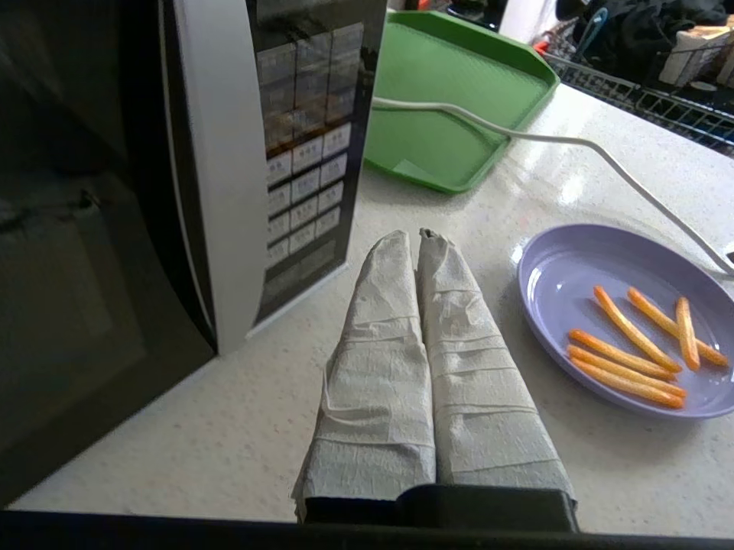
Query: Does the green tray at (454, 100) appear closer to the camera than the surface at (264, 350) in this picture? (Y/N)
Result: N
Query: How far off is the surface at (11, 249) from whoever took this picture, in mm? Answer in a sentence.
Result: From where the picture was taken, the surface at (11, 249) is about 172 millimetres away.
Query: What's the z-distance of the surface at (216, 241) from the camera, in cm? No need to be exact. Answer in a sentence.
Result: The depth of the surface at (216, 241) is 21 centimetres.
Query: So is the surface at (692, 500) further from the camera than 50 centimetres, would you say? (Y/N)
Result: N
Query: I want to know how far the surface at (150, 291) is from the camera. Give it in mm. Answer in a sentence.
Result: In this image, the depth of the surface at (150, 291) is roughly 242 millimetres.
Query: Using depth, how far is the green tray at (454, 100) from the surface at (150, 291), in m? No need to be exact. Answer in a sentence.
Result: Between the green tray at (454, 100) and the surface at (150, 291), the distance is 0.49 metres.
